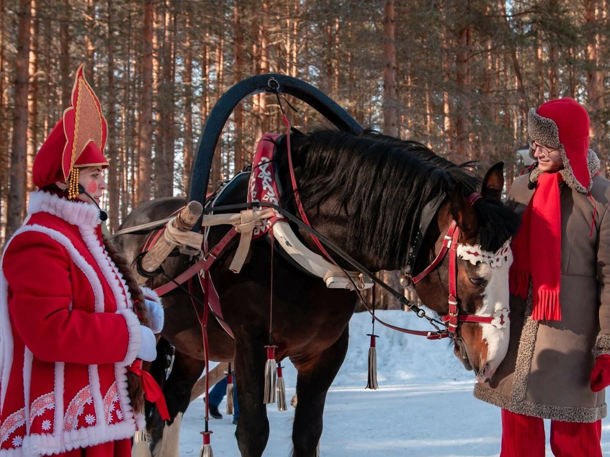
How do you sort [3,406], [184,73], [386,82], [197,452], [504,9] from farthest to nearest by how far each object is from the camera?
[184,73], [504,9], [386,82], [197,452], [3,406]

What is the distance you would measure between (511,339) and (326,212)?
0.95 metres

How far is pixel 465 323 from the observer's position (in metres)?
2.31

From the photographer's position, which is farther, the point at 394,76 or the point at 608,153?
the point at 608,153

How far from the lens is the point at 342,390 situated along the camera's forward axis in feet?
24.7

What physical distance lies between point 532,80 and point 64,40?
556 inches

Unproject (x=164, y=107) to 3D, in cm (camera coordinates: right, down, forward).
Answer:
(-304, -264, 1298)

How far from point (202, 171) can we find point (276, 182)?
1.29 ft

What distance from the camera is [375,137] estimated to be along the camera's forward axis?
2828mm

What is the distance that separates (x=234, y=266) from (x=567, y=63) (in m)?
12.0

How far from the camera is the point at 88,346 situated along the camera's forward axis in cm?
157

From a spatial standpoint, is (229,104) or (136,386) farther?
(229,104)

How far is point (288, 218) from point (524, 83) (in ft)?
66.6

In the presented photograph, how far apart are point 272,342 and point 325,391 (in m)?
0.56

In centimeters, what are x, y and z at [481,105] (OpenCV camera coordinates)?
(368, -258, 1255)

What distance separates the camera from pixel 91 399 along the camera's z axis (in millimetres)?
1646

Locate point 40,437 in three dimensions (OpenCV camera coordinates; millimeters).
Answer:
(-679, 537, 1534)

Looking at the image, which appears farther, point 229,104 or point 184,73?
point 184,73

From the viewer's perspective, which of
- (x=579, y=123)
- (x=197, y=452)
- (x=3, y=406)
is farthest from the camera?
(x=197, y=452)

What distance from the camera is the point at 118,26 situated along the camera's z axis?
48.6 feet

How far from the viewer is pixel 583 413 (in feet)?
7.53

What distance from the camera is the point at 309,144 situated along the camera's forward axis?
9.50 ft

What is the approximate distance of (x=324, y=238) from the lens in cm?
264
